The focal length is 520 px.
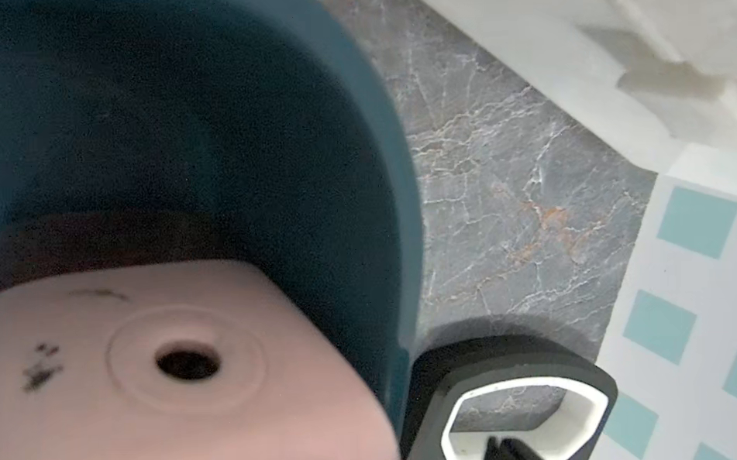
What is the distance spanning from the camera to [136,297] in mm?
77

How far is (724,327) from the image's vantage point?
341 millimetres

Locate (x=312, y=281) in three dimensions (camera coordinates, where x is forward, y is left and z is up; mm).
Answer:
(99, 11, -9)

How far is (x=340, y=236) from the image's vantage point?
0.089 m

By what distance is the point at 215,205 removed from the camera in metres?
0.121

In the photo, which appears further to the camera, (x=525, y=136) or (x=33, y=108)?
(x=525, y=136)

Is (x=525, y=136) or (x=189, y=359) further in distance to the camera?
(x=525, y=136)

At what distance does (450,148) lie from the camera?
7.26 inches

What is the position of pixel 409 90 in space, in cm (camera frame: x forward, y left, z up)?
(16.4, -1.1, 4.0)

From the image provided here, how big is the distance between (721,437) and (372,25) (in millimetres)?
308

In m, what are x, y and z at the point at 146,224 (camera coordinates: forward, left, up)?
(0.115, 0.053, 0.001)

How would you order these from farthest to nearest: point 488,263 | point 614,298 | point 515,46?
1. point 614,298
2. point 488,263
3. point 515,46

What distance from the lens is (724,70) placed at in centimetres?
10.8

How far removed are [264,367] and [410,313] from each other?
0.026 m

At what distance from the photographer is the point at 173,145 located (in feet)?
0.367

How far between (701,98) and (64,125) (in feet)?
0.406

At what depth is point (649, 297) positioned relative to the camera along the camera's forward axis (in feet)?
1.203

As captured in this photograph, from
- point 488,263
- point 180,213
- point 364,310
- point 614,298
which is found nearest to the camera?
point 364,310

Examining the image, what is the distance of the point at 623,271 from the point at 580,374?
0.055 m

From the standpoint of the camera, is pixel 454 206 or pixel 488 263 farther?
pixel 488 263

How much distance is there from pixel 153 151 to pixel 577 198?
183 millimetres

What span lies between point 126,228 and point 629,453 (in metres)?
0.359

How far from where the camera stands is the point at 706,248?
345 millimetres
